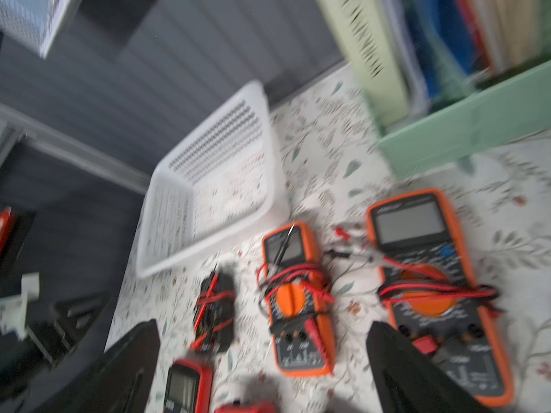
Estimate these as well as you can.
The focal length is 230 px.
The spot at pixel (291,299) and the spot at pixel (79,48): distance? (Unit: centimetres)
58.3

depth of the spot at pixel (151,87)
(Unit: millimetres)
505

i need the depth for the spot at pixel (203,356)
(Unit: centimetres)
41.8

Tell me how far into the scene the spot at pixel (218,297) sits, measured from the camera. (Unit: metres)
0.408

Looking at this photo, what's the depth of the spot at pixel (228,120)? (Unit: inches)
18.2

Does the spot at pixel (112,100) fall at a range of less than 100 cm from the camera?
yes

